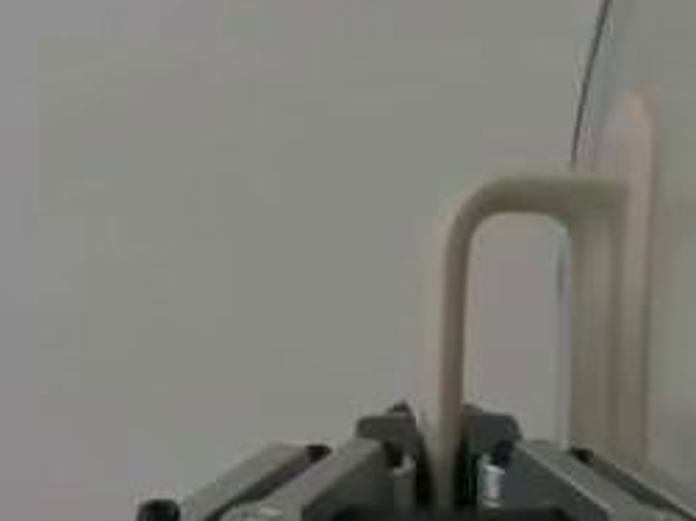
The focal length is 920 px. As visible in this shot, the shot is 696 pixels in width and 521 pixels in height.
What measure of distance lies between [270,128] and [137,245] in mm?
126

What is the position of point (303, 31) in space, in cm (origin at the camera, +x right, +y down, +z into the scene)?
(-2.9, -15.3, 60.4)

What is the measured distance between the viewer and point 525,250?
23.77 inches

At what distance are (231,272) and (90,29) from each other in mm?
194

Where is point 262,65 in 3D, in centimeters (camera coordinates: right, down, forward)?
(-5.7, -13.2, 61.2)

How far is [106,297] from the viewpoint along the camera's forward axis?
2.156ft

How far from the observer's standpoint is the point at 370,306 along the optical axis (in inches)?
24.68

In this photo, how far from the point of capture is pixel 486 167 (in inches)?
23.57

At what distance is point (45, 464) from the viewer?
686 mm

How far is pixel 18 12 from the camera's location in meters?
0.63

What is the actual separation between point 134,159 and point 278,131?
104 millimetres

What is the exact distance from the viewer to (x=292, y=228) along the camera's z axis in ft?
2.06

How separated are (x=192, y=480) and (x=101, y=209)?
0.20m

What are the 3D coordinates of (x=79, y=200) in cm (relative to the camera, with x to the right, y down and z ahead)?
(-18.7, -4.3, 64.9)

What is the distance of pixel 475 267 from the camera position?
612 millimetres

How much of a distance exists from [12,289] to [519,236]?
361 millimetres

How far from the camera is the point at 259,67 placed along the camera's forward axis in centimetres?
61.3
